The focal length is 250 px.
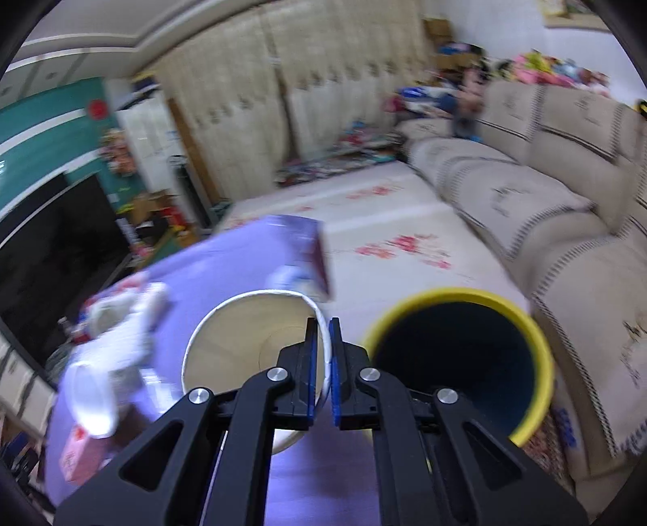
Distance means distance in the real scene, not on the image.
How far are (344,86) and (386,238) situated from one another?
194.3 centimetres

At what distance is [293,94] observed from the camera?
7.280 feet

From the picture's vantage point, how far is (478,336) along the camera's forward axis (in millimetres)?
294

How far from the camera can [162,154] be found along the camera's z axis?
6.619 feet

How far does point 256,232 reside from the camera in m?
0.45

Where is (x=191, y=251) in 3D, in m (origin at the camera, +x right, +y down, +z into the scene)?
(-0.267, -0.026, 0.465)

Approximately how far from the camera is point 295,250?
1.306ft

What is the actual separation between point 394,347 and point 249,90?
9.219 feet

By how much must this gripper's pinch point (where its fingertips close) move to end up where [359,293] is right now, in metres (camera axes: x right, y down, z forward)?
(0.157, 0.083, 0.885)

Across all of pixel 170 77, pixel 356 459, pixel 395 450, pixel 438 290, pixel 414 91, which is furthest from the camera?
pixel 170 77

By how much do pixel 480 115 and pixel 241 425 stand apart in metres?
2.22

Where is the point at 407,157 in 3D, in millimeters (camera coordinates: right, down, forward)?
(740, -927, 1918)

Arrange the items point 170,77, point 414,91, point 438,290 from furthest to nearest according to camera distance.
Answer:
point 170,77, point 414,91, point 438,290

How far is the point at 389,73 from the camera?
1.97 metres

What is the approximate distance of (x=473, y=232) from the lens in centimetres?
109.3

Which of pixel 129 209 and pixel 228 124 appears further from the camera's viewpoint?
pixel 228 124

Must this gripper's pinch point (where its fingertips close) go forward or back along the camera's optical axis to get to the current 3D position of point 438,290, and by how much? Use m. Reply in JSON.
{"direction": "forward", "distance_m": 0.179}

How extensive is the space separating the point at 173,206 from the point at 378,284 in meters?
2.18

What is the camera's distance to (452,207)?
1317 millimetres

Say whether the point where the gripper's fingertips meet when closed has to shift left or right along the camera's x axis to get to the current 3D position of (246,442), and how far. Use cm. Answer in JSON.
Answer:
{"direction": "left", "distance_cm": 2.0}

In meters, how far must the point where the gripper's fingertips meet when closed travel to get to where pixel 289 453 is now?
0.13

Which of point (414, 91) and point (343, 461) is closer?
point (343, 461)

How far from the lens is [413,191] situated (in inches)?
63.85

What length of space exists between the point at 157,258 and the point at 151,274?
1.66m

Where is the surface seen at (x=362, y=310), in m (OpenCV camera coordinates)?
(0.156, 0.178, 0.935)

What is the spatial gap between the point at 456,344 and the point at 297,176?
242.0cm

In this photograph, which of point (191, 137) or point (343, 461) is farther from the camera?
point (191, 137)
